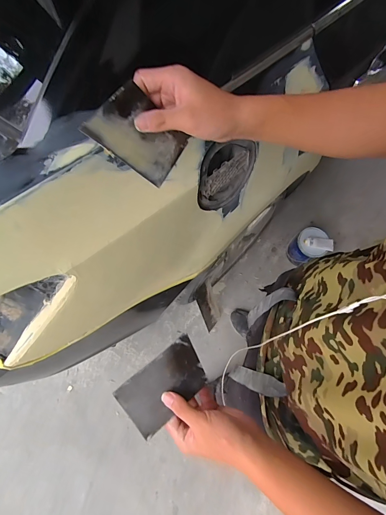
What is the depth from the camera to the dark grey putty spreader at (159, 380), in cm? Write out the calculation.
Opposite edges: (128, 417), (199, 359)
True span across the view ≈ 12.5 cm
Span in pixels = √((199 − 128)² + (417 − 359)²) = 92 px
Focal length ≈ 300 px
Distance from the camera = focal length × true span ÷ span in pixels = 300 × 12.5 ÷ 92 = 40.8 cm
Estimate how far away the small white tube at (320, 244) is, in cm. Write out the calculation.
Opposite edges: (303, 242), (333, 245)
True span across the view ≈ 13.4 cm
Span in pixels = √((333 − 303)² + (245 − 242)²) = 30 px
Distance from the camera = focal length × true span ÷ span in pixels = 300 × 13.4 ÷ 30 = 134.0 cm
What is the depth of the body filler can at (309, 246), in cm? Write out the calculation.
Opposite edges: (287, 257), (332, 239)
True span across the view ≈ 22.8 cm
Span in pixels = √((332 − 287)² + (257 − 239)²) = 48 px
Distance from the camera = focal length × true span ÷ span in pixels = 300 × 22.8 ÷ 48 = 142.5 cm
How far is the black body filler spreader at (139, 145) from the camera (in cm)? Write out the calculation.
Opposite edges: (100, 107), (169, 173)
True span across the view ≈ 11.4 cm
Span in pixels = √((169 − 100)² + (173 − 107)²) = 95 px
Distance from the camera = focal length × true span ÷ span in pixels = 300 × 11.4 ÷ 95 = 36.0 cm
